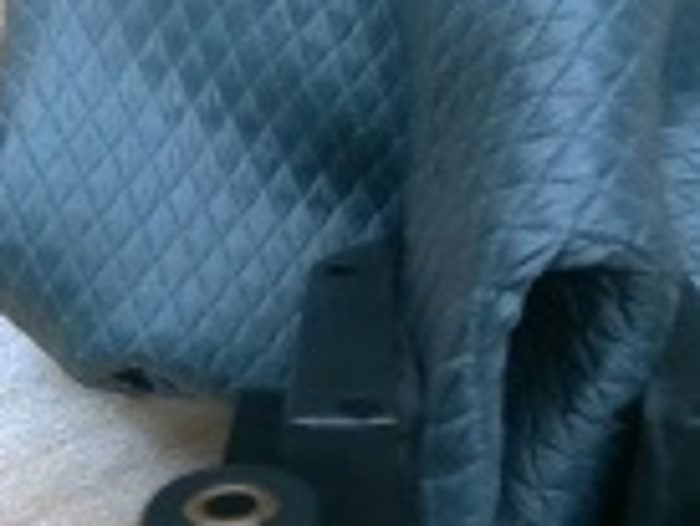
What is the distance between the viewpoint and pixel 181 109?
0.324 ft

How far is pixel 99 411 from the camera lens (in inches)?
4.51

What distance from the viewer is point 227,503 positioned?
0.072m

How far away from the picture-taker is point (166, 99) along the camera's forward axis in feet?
0.324

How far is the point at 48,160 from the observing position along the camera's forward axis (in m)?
0.097

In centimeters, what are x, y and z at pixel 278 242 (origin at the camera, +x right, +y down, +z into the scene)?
(-0.6, -0.2, 9.8)

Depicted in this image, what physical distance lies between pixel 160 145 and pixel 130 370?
21 millimetres

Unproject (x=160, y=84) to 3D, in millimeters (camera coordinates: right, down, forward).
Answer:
(-17, -16, 99)

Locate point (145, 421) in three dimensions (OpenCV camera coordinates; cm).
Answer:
(-2.0, 1.5, 10.8)

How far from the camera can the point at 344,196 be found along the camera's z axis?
0.325 feet

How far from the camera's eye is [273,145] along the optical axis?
99 millimetres

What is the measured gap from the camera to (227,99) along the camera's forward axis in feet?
0.323

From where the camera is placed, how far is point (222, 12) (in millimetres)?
98
